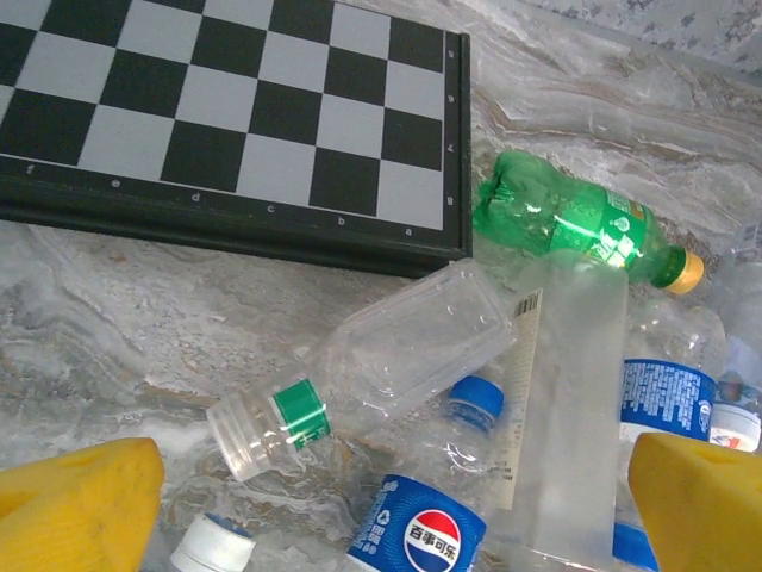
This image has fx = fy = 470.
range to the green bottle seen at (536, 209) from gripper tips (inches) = 9
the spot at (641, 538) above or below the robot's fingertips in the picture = below
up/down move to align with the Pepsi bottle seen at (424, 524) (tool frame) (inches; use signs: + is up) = -5
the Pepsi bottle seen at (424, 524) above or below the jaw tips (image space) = below
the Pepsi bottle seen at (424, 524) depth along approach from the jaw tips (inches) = 3
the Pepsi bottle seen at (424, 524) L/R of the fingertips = right
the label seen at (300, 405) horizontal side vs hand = left
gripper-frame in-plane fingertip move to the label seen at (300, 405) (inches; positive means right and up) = (-2, -3)
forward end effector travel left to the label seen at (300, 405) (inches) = 4
